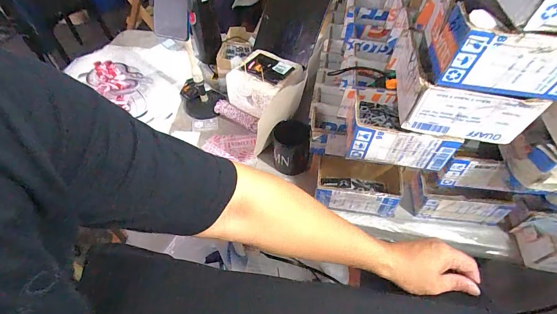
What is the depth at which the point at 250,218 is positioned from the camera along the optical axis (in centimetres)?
32.1

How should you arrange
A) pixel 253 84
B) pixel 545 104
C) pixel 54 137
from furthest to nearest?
pixel 253 84 → pixel 545 104 → pixel 54 137

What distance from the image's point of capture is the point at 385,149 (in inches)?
17.91

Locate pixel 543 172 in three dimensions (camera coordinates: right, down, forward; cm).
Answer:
(35.8, 2.2, 41.0)

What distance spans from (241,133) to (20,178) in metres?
0.59

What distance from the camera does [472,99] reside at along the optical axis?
0.38 m

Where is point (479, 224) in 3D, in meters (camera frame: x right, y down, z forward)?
(0.390, 0.131, 0.587)

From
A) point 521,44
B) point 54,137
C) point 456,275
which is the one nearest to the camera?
point 54,137

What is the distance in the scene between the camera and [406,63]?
43.6 cm

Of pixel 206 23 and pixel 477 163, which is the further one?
pixel 206 23

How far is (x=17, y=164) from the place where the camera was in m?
0.17

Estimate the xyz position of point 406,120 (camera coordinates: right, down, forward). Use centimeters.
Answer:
(17.8, -5.0, 42.0)

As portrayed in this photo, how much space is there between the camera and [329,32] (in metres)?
0.79

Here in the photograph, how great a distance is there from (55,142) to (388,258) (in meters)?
0.38

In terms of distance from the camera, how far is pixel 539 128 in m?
0.43

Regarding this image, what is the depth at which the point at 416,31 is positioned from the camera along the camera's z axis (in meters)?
0.44

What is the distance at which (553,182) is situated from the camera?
417mm

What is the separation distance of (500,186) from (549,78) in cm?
25.6

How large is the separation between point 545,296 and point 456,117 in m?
0.58

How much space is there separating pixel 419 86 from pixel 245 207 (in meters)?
0.26

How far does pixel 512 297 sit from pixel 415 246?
51.1 cm

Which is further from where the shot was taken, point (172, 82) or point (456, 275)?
point (172, 82)

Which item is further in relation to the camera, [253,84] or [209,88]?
[209,88]
